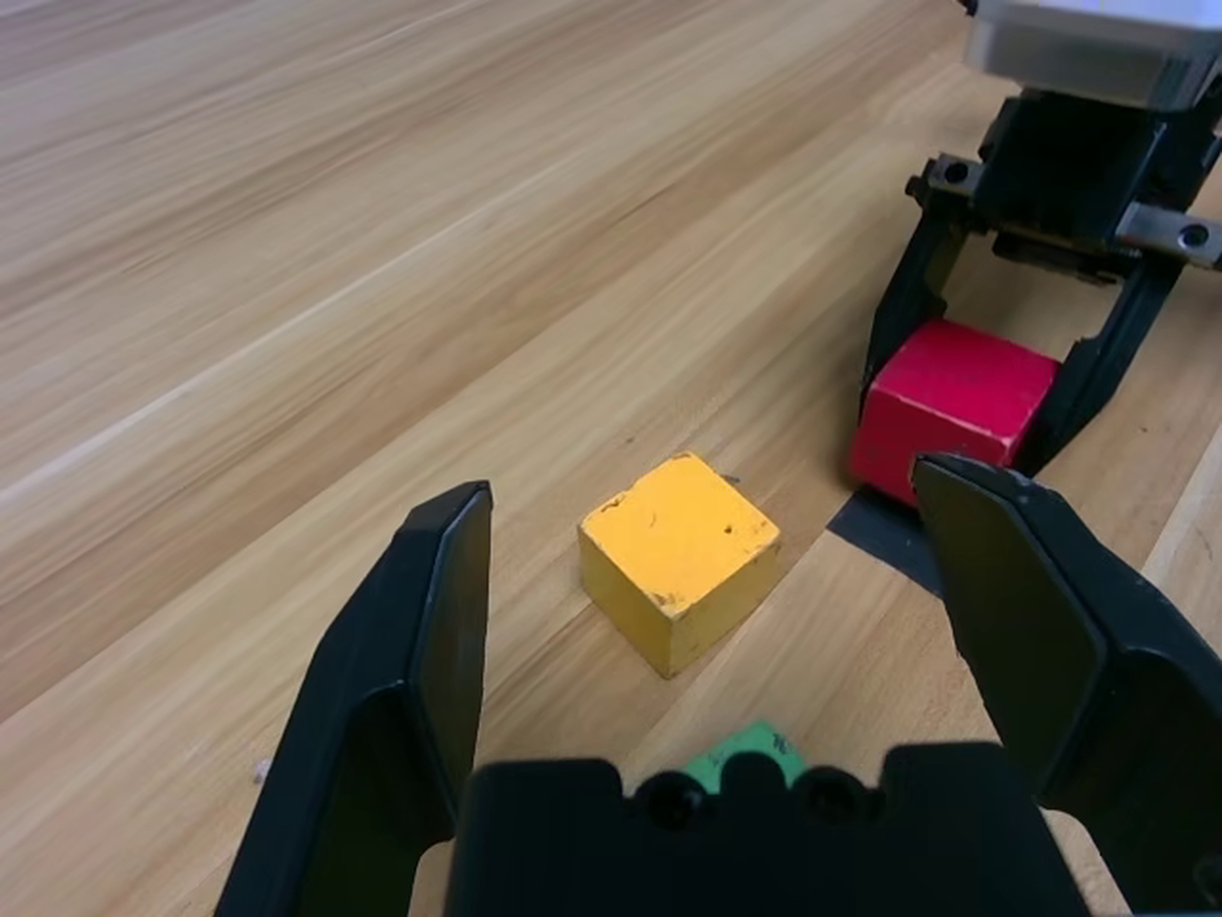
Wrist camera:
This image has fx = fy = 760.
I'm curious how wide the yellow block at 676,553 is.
Close to 0.051 meters.
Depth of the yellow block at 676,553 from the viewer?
Depth: 0.195 meters.
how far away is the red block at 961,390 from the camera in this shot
It's about 0.215 meters away.
